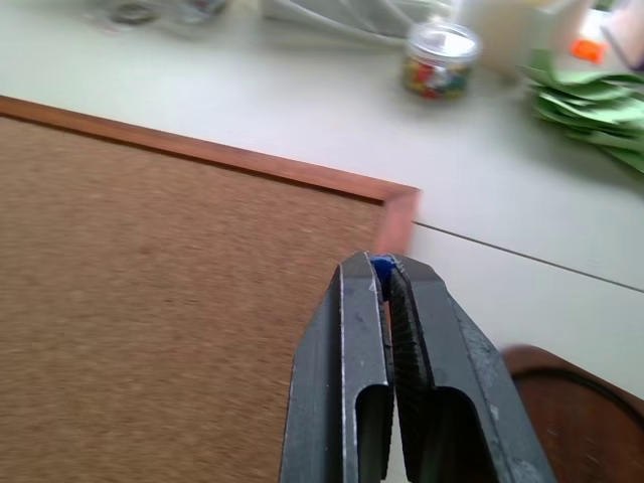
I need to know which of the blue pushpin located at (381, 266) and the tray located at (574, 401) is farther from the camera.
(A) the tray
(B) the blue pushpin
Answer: (A)
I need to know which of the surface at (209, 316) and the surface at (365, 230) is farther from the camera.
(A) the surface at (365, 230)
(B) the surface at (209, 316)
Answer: (A)
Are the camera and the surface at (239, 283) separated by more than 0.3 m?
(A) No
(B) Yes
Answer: (A)
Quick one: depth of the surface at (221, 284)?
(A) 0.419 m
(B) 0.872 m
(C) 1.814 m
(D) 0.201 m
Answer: (D)
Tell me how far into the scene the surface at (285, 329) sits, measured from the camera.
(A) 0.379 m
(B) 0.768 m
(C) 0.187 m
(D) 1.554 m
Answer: (C)
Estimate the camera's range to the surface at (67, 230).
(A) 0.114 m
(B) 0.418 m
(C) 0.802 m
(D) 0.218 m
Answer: (D)
